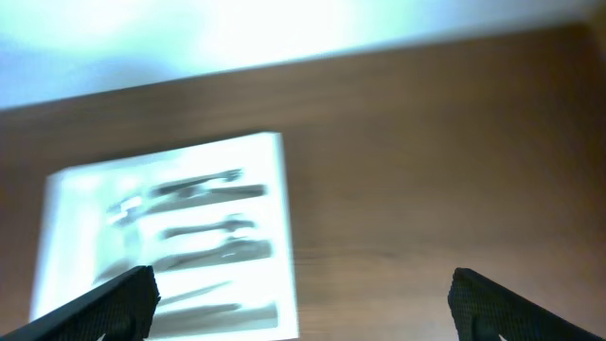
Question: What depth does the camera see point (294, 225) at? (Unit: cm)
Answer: 55.4

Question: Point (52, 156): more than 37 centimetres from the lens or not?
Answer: Yep.

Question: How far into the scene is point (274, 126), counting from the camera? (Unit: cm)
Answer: 63.1

